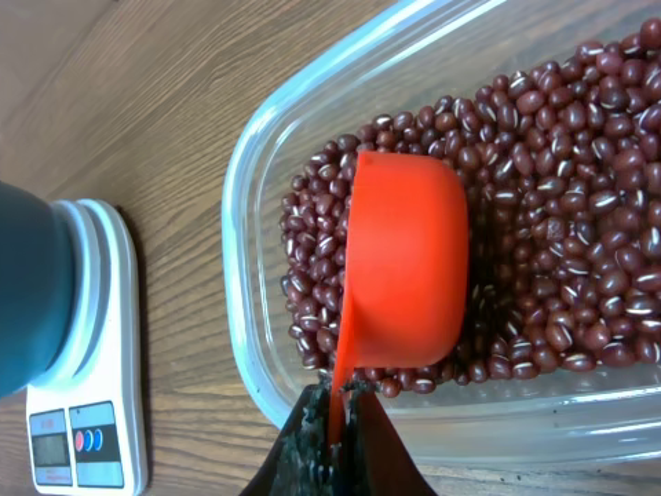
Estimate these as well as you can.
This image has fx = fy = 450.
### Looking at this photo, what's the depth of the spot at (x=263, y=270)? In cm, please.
15.7 centimeters

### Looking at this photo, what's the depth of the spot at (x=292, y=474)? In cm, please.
5.9 centimeters

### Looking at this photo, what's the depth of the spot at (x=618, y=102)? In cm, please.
11.6 centimeters

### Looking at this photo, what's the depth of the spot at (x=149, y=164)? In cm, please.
35.2 centimeters

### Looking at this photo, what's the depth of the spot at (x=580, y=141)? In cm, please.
12.3 centimeters

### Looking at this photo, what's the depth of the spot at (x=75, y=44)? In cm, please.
49.3 centimeters

